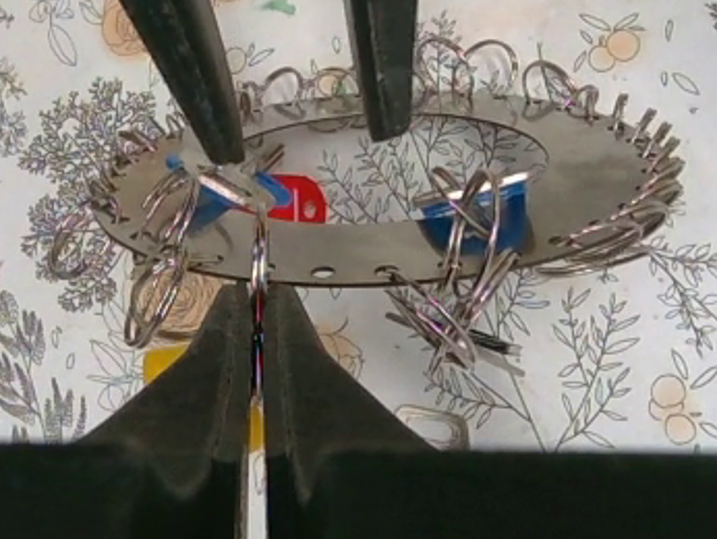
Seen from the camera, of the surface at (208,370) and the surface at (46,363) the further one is the surface at (46,363).
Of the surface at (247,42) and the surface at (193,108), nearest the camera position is the surface at (193,108).
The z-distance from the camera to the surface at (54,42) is 29.8 cm.
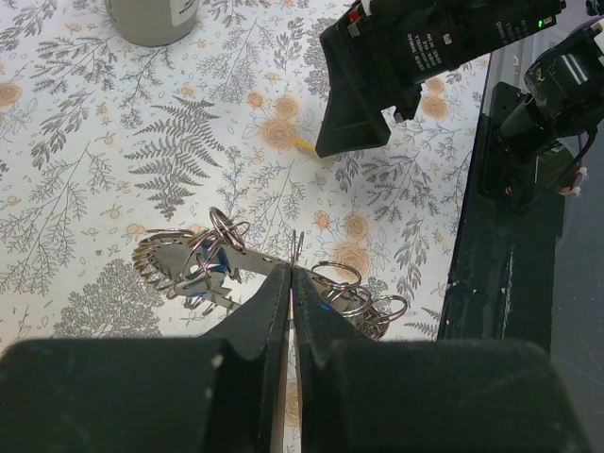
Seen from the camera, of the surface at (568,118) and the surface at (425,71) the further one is the surface at (568,118).
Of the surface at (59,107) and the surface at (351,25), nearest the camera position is the surface at (351,25).
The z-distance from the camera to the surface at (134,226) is 36.6 cm.
